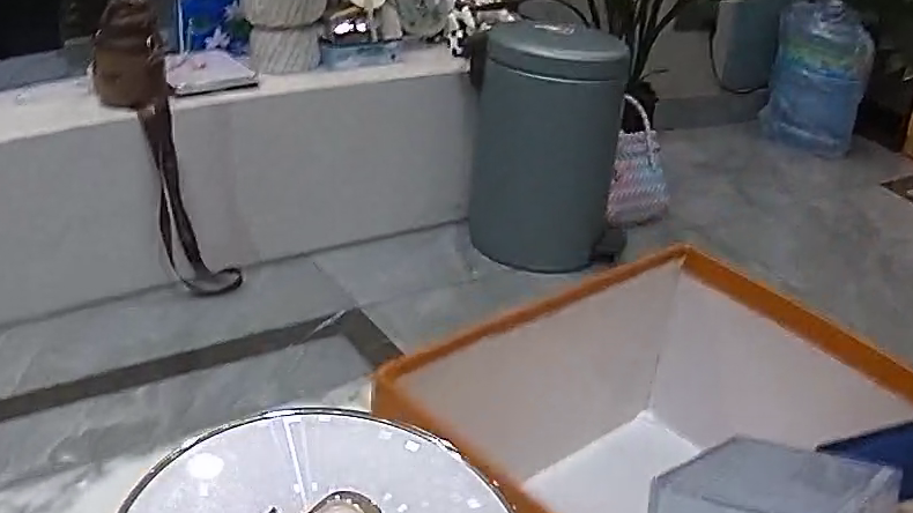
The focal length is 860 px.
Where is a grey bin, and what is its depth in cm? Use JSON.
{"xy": [550, 112], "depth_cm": 130.2}
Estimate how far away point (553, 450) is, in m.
0.434
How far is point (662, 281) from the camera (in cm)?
41.9
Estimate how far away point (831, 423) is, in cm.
37.4
